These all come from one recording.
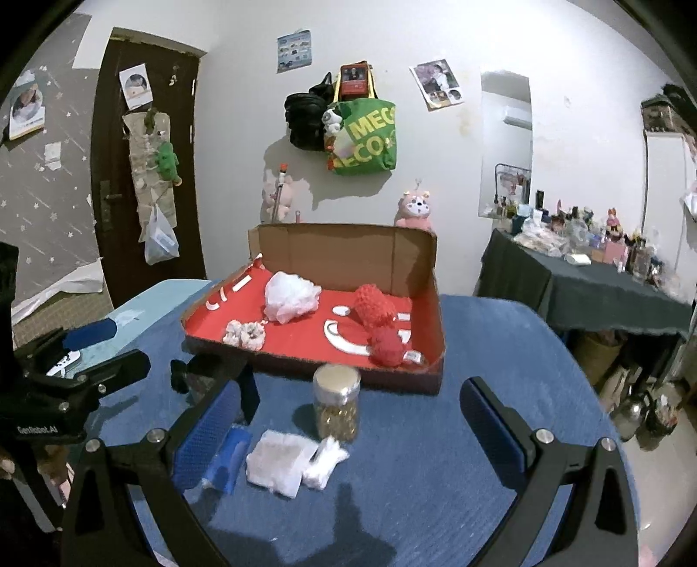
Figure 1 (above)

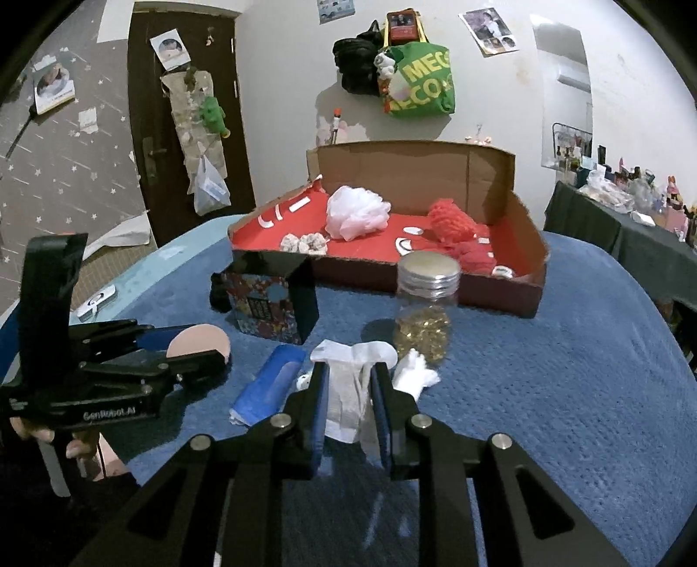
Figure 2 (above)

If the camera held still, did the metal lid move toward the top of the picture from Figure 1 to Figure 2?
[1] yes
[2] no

1

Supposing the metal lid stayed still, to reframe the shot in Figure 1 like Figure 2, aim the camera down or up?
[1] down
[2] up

1

